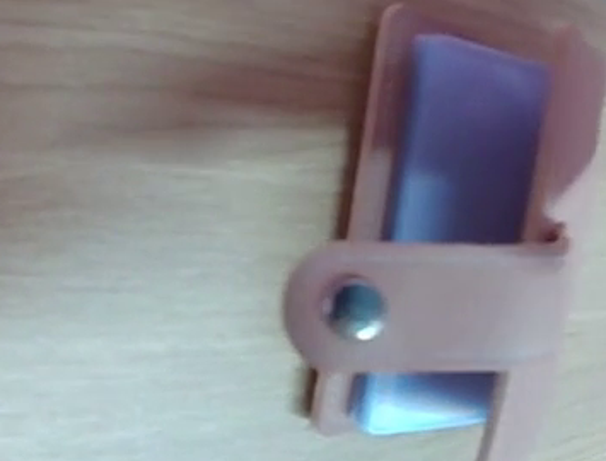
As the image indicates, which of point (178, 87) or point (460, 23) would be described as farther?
point (460, 23)

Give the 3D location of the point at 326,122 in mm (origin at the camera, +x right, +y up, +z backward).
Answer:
(6, 25, -164)

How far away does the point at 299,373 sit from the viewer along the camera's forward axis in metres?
0.173

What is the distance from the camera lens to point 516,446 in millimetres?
145

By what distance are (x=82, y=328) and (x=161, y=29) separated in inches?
2.48

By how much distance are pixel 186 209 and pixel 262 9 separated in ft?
0.151

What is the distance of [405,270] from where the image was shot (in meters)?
0.113

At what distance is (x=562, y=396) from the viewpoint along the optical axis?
9.35 inches

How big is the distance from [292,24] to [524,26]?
79 mm

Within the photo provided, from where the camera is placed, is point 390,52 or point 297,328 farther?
point 390,52

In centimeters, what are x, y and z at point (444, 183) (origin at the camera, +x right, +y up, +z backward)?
(3.4, 1.1, -16.7)

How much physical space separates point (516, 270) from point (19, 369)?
0.319 ft

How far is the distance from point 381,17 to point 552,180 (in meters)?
0.058

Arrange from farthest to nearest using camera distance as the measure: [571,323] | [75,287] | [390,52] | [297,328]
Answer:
[571,323], [390,52], [75,287], [297,328]

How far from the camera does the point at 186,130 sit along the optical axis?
146 mm

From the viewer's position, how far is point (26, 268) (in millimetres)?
133

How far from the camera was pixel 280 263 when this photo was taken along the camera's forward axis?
164 millimetres

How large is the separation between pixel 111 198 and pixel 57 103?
22 mm

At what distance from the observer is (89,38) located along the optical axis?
13.2 centimetres

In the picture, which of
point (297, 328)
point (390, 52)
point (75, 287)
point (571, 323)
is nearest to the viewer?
point (297, 328)

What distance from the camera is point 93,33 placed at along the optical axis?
0.433 ft

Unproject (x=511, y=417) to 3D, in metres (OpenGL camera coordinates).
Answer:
(0.044, -0.038, -0.139)

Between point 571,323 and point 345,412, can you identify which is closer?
point 345,412
